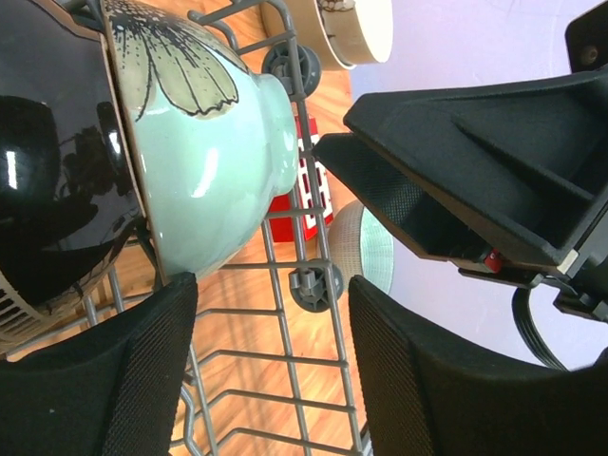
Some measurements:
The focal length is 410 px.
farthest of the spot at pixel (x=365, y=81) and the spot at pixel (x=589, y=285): the spot at pixel (x=365, y=81)
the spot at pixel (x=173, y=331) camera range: 0.114 m
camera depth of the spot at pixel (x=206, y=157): 0.123 m
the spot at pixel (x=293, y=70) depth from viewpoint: 0.206 m
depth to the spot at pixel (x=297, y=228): 0.225 m
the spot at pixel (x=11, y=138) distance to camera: 0.075 m
